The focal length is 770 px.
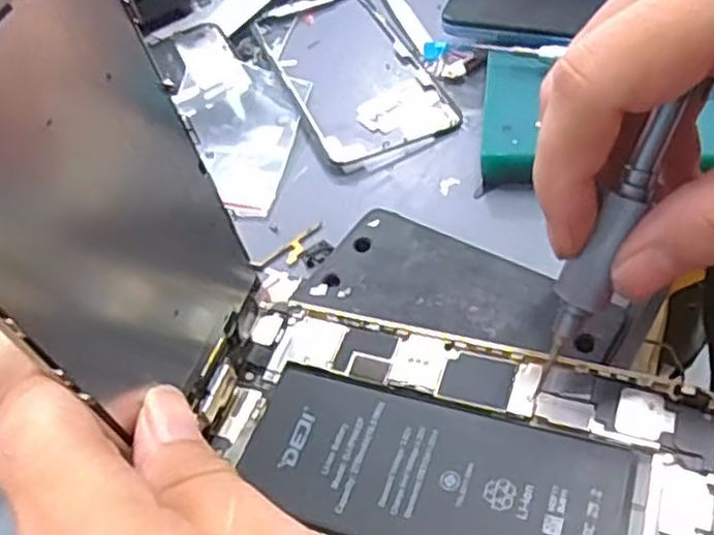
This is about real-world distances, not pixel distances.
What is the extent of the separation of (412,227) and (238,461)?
10.9cm

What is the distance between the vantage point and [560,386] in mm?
237

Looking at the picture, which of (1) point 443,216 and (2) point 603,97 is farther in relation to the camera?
(1) point 443,216

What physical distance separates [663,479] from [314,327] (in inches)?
4.77

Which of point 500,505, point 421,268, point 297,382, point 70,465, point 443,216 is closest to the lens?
point 70,465

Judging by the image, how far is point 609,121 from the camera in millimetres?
179

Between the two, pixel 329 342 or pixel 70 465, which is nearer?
pixel 70 465

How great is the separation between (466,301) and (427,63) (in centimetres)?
15.9

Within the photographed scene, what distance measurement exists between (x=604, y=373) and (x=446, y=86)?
180 mm

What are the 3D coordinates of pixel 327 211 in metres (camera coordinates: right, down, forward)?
(-0.013, -0.024, 0.328)

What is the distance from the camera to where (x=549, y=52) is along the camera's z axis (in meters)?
0.33

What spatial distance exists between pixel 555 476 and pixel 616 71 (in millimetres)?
115

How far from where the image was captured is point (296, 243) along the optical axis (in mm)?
317

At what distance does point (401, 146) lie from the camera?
1.121 ft

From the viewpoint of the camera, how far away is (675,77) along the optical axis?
171mm

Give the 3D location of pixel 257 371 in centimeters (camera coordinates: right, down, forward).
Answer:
(-3.3, 3.5, 26.0)

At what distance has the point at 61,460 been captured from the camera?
0.17 metres

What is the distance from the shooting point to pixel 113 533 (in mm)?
157

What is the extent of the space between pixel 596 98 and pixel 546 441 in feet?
0.34

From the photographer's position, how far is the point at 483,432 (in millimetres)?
231

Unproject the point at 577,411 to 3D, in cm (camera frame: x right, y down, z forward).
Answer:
(6.7, 4.4, 23.1)

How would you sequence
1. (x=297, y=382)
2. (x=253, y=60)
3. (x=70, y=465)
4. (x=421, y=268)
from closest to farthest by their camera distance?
(x=70, y=465)
(x=297, y=382)
(x=421, y=268)
(x=253, y=60)

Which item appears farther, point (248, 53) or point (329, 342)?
point (248, 53)
